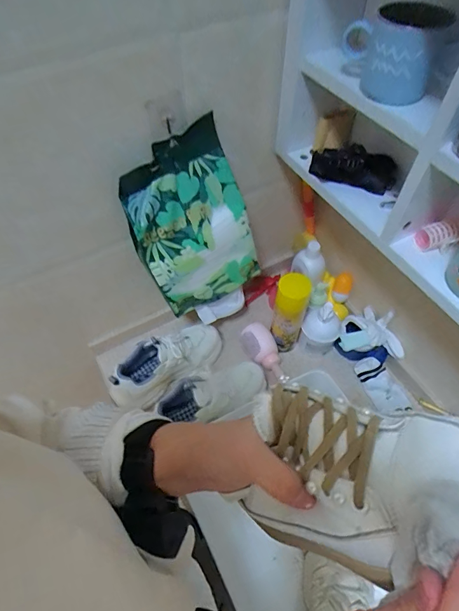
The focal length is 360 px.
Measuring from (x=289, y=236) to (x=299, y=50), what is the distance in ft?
1.319

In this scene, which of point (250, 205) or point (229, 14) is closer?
point (229, 14)

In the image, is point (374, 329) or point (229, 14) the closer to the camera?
point (229, 14)

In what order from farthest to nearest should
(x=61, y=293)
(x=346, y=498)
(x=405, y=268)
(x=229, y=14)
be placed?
(x=61, y=293), (x=405, y=268), (x=229, y=14), (x=346, y=498)

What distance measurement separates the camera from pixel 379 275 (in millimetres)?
748

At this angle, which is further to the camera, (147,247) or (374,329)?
(374,329)

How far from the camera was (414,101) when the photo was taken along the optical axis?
0.434 metres

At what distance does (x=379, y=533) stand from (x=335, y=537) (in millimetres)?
31

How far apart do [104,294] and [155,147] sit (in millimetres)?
333

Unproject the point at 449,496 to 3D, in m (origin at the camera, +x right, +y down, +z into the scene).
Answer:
(0.101, 0.088, 0.166)

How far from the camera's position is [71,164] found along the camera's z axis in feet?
1.748

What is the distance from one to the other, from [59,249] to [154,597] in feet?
1.767

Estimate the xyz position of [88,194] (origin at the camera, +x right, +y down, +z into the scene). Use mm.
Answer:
(-228, -181, 587)

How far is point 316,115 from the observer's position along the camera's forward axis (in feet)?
1.880

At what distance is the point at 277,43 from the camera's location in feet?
1.697

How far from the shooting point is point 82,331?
78.3 centimetres

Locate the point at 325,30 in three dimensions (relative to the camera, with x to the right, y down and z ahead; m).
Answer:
(0.135, -0.385, 0.506)

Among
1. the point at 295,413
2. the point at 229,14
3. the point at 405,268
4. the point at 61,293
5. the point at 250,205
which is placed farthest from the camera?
the point at 250,205

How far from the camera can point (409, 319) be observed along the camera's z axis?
744 mm

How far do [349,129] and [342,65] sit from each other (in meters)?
0.130

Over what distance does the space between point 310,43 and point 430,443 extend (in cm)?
54.7

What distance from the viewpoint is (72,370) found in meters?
0.818

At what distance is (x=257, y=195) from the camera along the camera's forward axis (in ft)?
2.440
